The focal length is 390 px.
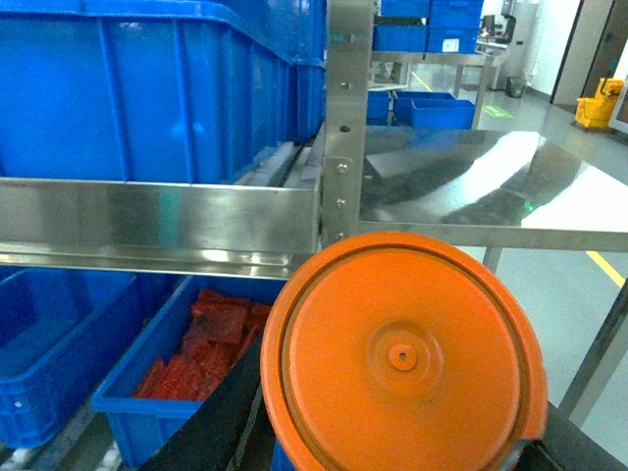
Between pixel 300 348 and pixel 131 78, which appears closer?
pixel 300 348

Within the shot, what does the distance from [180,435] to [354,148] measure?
0.45 m

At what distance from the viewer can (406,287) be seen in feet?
0.22

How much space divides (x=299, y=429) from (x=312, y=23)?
85.3 centimetres

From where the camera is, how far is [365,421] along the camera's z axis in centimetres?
6.4

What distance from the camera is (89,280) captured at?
1.04 m

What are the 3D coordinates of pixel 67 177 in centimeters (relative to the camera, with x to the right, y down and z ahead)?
(-25.4, -6.8, 39.3)

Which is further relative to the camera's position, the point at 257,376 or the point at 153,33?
the point at 153,33

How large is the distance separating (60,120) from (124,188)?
85 mm

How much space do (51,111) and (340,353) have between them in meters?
0.42

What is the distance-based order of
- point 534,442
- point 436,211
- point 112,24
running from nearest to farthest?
1. point 534,442
2. point 112,24
3. point 436,211

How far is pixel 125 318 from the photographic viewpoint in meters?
0.99

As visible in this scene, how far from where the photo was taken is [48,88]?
0.35m

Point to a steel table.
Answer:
(491, 177)

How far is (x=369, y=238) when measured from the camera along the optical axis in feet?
0.22

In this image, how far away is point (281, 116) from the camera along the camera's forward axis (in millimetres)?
743

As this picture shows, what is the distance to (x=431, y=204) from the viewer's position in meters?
0.69

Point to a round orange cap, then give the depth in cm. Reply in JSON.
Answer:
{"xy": [402, 358], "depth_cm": 6.7}

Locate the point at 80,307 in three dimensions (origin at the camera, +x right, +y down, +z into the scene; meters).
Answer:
(-0.658, 0.173, 1.075)

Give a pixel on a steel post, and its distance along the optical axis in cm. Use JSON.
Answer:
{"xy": [343, 118], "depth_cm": 46.7}
